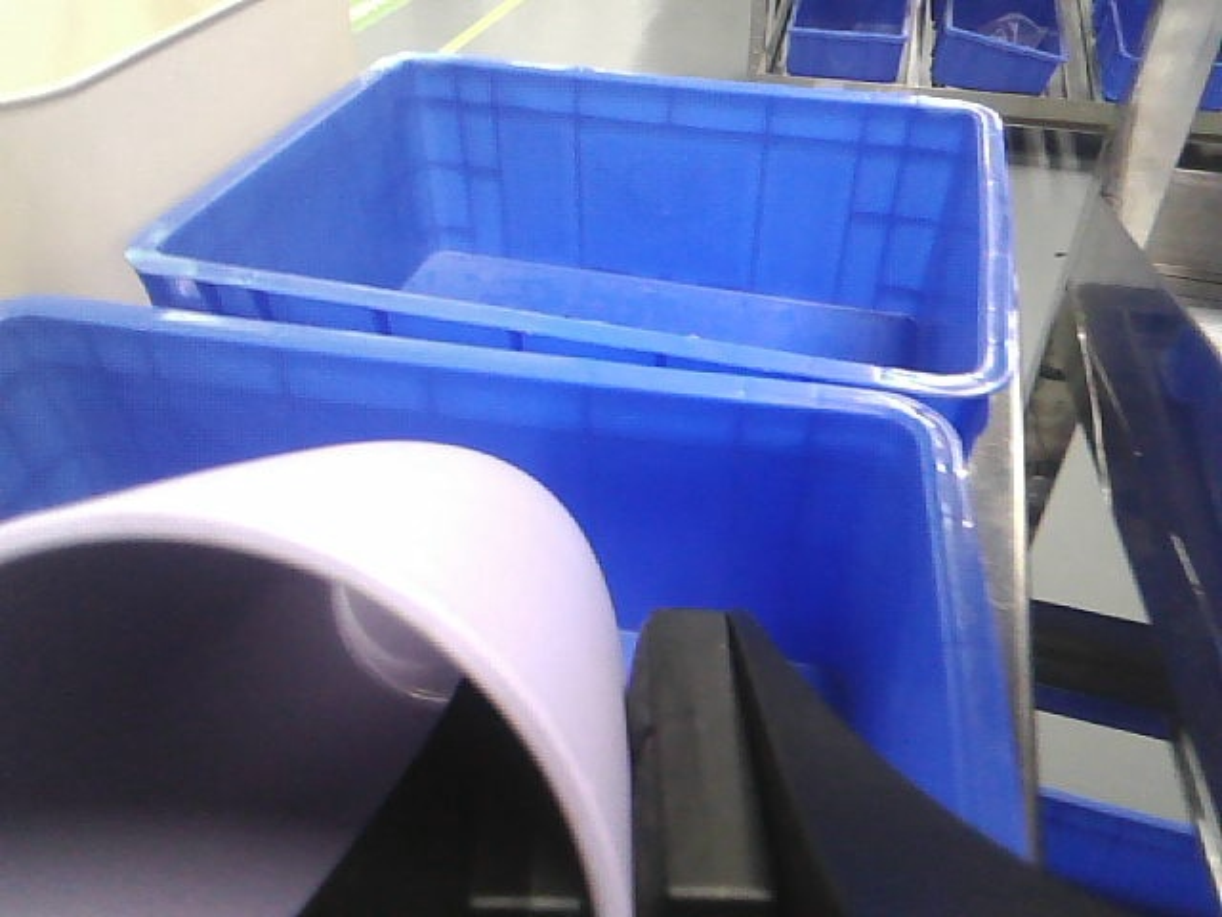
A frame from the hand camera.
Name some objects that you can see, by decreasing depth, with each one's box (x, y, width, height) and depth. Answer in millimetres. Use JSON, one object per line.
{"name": "blue plastic bin", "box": [128, 57, 886, 384], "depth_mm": 679}
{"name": "blue plastic bin", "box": [0, 300, 1029, 552], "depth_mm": 405}

